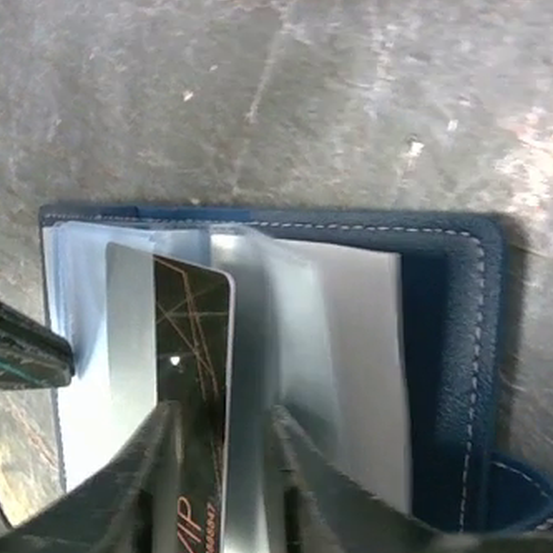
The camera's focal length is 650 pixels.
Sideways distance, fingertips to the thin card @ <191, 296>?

left 6 millimetres

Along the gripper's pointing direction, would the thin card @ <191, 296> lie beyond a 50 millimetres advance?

no

